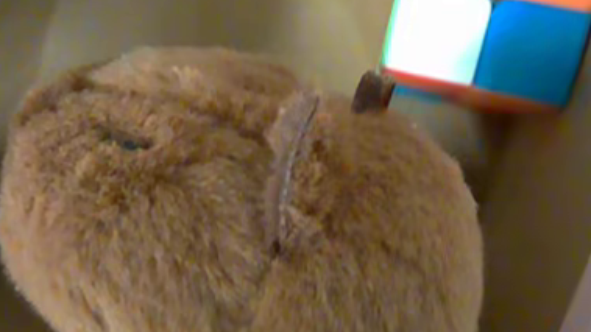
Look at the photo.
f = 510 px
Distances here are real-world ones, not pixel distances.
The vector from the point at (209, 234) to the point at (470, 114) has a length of 5 in.
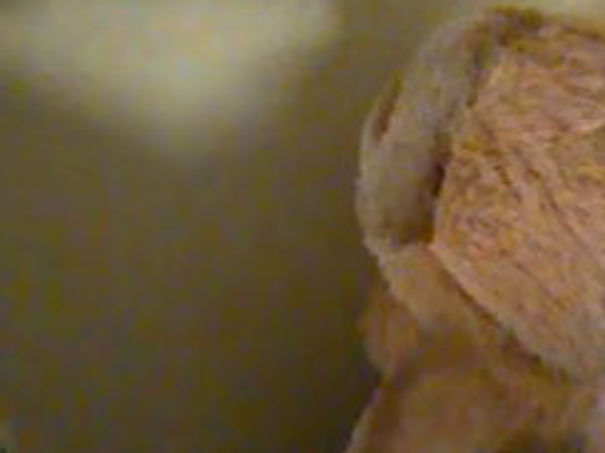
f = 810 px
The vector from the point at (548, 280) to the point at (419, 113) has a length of 1 in.
